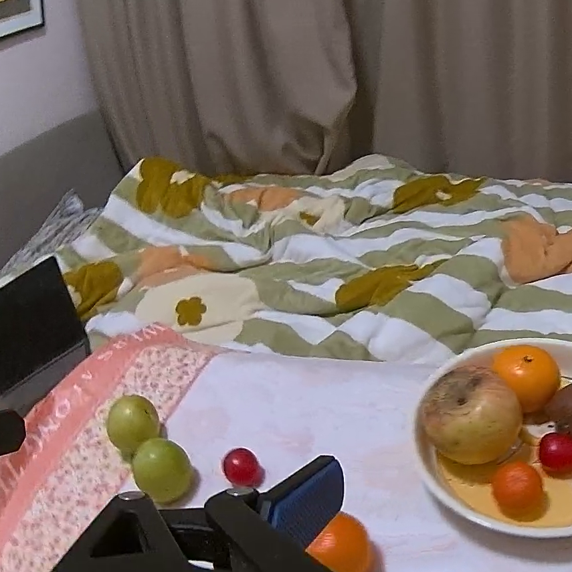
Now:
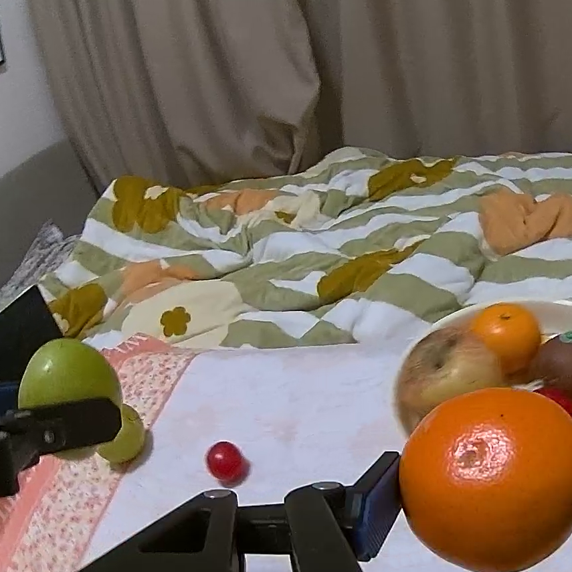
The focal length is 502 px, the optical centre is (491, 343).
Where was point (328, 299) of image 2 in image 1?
[345, 308]
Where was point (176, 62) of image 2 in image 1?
[215, 49]
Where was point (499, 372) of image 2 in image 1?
[518, 414]
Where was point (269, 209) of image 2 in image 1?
[293, 208]
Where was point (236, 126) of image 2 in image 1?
[268, 120]
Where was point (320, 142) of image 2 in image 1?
[350, 146]
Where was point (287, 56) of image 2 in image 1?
[326, 57]
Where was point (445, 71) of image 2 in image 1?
[481, 90]
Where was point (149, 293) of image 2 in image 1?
[166, 278]
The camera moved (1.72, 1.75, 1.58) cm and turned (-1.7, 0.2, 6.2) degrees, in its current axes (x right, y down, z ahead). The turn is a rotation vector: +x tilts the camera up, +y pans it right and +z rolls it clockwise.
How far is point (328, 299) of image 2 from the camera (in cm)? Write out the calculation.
In image 1: (345, 308)
Lens distortion: too large to triangulate
Estimated depth ~ 84.9 cm
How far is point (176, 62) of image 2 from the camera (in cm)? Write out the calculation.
In image 1: (215, 49)
Lens distortion: too large to triangulate
Estimated depth ~ 111.0 cm
